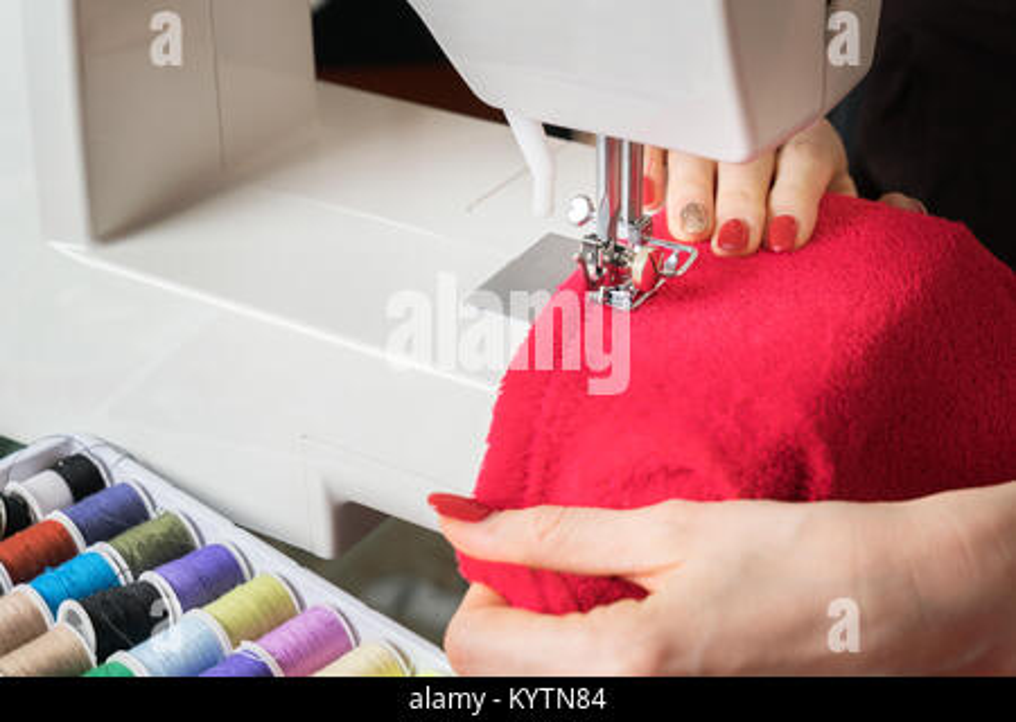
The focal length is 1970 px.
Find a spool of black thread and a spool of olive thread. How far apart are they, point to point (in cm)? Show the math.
Spool of black thread: pixel (118, 617), depth ≈ 56.4 cm
Spool of olive thread: pixel (152, 544), depth ≈ 59.3 cm
Gap in the image plane ≈ 1.8 cm
Depth gap = 59.3 − 56.4 = 2.9 cm
Total distance = √(gap in the image plane² + depth gap²) = √(1.8² + 2.9²) = 3.4 cm
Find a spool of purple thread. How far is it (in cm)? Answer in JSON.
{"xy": [204, 576], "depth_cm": 58.3}
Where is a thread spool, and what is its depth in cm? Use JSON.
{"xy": [179, 648], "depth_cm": 55.7}
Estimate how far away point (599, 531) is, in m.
0.444
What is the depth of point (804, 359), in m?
0.464
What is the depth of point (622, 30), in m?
0.458
